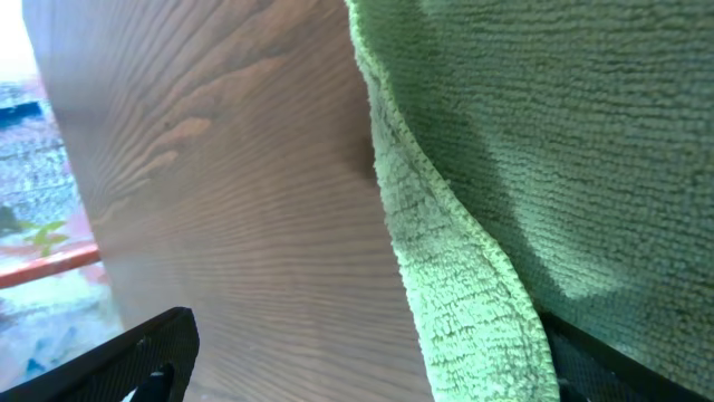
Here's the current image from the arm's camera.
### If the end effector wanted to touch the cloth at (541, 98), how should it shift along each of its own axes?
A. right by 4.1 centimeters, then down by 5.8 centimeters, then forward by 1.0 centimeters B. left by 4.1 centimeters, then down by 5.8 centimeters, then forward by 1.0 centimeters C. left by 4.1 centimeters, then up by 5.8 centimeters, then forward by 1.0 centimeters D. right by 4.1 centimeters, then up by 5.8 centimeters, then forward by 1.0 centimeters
D.

